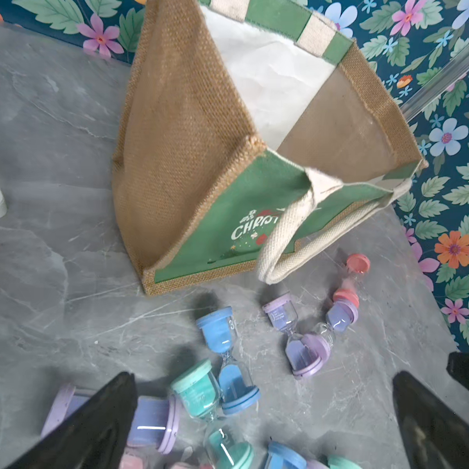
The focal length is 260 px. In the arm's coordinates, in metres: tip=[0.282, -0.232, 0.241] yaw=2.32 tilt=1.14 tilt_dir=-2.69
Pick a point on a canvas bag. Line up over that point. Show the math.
Canvas bag: at (310, 142)
Spot straight below the gripper: (152, 407)
Offset right in the image: about 0.136 m
Offset up in the image: about 0.320 m
Image right, in the arm's axes = (cos(yaw), sin(yaw)) = (cos(2.32), sin(2.32)) = (-0.681, 0.732)
Image up, in the arm's axes = (-sin(yaw), cos(yaw)) = (-0.732, -0.681)
Move = offset right * image right + offset up * image up = 0.136 * (-0.681, 0.732) + 0.320 * (-0.732, -0.681) = (-0.327, -0.118) m
New position = tip + move = (0.282, -0.232) + (-0.327, -0.118) = (-0.045, -0.350) m
Length of the move = sqrt((-0.327)^2 + (-0.118)^2) = 0.348 m
Already lined up (within 0.02 m)? 0.348 >= 0.02, so no
